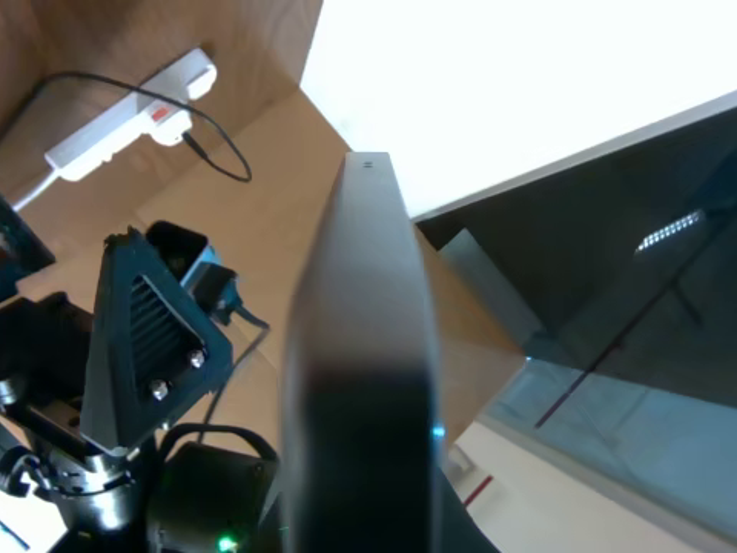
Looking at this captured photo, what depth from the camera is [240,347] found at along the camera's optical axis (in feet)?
3.247

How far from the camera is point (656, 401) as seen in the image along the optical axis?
2619mm

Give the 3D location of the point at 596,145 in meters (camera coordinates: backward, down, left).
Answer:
(-0.525, -0.140, -0.243)

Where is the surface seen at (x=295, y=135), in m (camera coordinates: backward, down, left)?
(-1.047, -0.294, 0.152)

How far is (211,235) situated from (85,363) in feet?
2.607

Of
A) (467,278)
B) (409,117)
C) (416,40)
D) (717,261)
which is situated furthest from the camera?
(717,261)

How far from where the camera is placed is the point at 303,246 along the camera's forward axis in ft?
3.381

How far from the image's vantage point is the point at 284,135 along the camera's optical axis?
40.98 inches

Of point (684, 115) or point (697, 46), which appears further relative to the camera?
point (684, 115)

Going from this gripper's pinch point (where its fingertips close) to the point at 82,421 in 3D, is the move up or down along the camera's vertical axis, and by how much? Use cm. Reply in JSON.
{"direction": "down", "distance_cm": 1.9}

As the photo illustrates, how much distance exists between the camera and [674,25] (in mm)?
371

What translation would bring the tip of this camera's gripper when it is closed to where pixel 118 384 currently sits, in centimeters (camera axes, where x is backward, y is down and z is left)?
(-8.1, 0.4, 8.9)

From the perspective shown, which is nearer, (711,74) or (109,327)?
(109,327)

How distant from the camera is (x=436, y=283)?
42.74 inches

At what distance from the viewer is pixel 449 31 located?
0.566 meters

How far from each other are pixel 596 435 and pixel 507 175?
2583mm

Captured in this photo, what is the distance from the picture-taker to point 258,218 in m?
1.015

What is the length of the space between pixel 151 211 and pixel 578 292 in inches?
38.13

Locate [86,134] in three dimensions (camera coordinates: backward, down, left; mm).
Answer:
(-548, -155, 308)

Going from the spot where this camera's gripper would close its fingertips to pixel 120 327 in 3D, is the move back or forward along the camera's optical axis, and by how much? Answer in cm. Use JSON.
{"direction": "forward", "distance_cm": 8.0}

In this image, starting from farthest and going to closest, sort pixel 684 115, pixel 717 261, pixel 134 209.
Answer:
pixel 717 261 → pixel 134 209 → pixel 684 115

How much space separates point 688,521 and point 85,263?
2492mm

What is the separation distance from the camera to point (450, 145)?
29.35 inches

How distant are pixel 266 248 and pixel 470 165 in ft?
1.517

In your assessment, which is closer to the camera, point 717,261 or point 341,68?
point 341,68

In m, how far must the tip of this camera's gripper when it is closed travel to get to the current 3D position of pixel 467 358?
1.024

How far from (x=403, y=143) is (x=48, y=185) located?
526 millimetres
